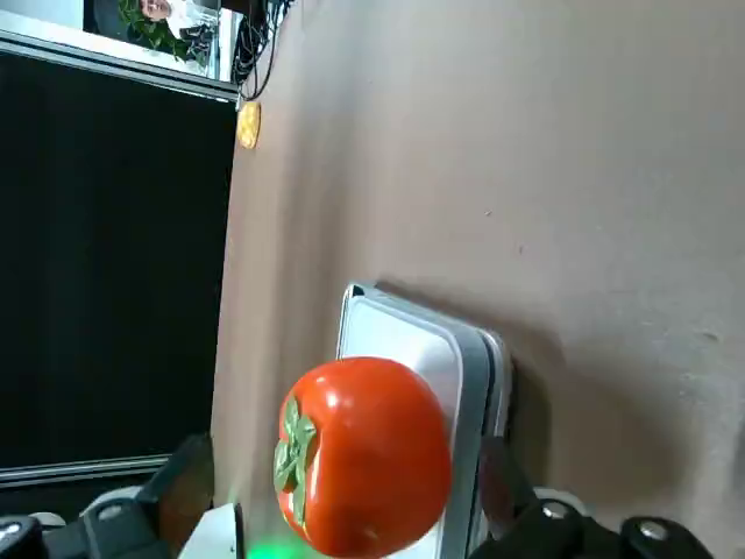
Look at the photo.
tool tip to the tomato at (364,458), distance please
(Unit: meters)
Around 0.011 m to the tomato at (364,458).
